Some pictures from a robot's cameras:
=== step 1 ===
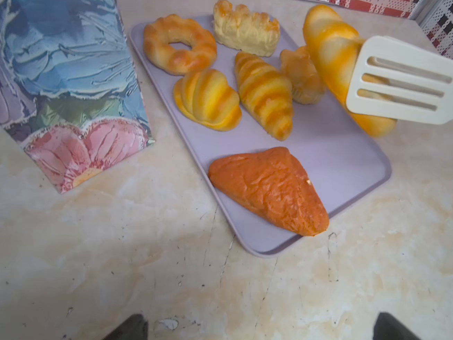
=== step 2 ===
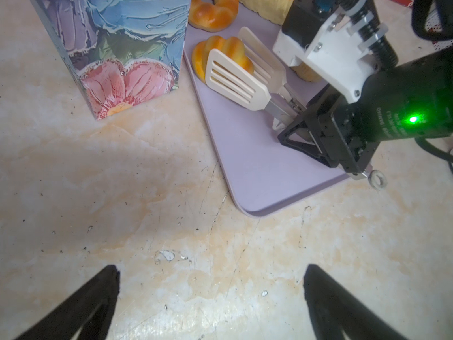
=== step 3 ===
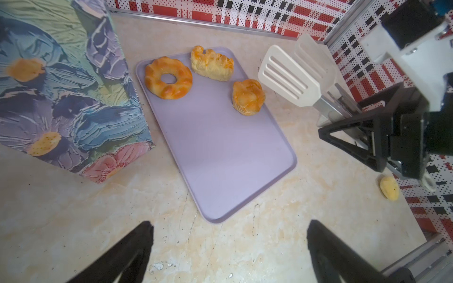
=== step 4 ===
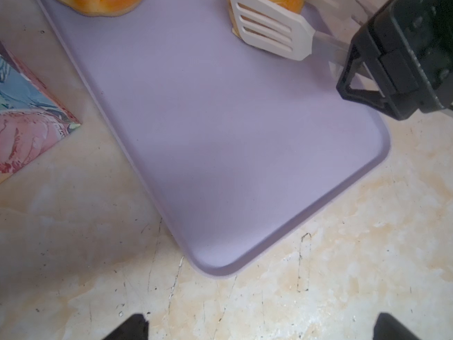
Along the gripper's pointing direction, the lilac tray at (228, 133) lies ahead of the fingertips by 187 millimeters.
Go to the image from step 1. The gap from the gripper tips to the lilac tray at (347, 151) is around 320 millimeters.
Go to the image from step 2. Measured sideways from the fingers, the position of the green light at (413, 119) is 156 millimeters right.
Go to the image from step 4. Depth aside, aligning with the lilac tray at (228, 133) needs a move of 30 millimeters left and 31 millimeters up.
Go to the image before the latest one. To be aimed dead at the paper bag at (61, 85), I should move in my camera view up.
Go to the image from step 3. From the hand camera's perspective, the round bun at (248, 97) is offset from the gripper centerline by 3 millimeters up.
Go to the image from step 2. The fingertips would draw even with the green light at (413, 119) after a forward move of 82 millimeters.
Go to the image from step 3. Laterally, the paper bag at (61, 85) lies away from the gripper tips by 139 millimeters left.
